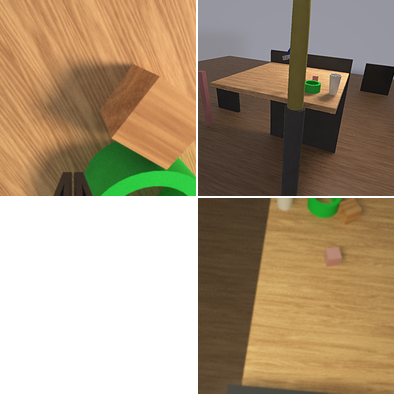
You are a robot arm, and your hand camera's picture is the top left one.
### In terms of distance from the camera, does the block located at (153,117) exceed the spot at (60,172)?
No

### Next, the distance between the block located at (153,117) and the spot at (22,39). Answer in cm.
~11.5 cm

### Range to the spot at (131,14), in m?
It's roughly 0.152 m from the lens.

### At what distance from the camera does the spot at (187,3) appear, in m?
It's about 0.155 m away.

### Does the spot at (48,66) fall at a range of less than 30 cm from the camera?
Yes

